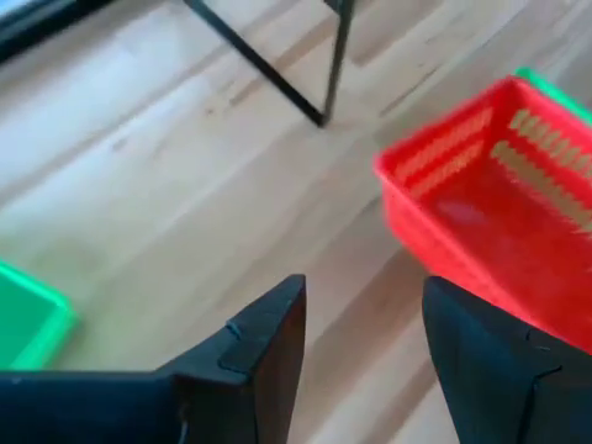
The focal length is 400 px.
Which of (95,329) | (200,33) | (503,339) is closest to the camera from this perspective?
(503,339)

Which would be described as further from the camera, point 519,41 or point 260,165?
point 519,41

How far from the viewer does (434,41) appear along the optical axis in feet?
1.237

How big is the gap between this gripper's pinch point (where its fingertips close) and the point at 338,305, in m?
0.196

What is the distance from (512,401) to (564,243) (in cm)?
31.1

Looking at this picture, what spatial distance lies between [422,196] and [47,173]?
0.284m

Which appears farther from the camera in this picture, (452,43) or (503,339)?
(452,43)

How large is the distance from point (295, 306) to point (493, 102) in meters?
0.271

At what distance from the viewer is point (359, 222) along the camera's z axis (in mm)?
318

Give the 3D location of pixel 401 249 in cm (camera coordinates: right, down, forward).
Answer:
(8.5, 2.2, 31.3)

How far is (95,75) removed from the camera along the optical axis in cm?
33.7

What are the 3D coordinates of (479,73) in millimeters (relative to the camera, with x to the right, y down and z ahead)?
(177, -144, 370)

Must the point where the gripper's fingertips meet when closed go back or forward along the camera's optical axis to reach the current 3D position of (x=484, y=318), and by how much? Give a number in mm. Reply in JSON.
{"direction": "back", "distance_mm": 33}

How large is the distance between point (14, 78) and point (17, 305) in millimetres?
177

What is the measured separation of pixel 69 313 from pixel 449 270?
240mm

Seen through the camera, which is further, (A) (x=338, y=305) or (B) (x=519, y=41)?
(B) (x=519, y=41)

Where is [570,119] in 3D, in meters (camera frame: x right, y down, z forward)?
(0.200, -0.075, 0.272)

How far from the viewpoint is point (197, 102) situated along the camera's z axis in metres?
0.337

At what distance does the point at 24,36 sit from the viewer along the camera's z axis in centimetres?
33.1

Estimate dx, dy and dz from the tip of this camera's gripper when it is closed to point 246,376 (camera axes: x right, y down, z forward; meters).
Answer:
(-0.028, 0.002, -0.050)

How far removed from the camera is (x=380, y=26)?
0.375m

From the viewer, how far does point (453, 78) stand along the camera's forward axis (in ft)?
1.201

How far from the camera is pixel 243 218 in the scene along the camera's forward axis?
31.3cm

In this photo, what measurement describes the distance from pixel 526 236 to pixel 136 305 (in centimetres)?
30.6

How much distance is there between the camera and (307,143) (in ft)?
1.098

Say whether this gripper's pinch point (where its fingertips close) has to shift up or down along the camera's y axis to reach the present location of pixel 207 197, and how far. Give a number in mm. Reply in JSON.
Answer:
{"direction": "up", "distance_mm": 39}

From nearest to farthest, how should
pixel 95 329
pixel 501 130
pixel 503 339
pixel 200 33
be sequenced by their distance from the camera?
pixel 503 339 < pixel 95 329 < pixel 501 130 < pixel 200 33
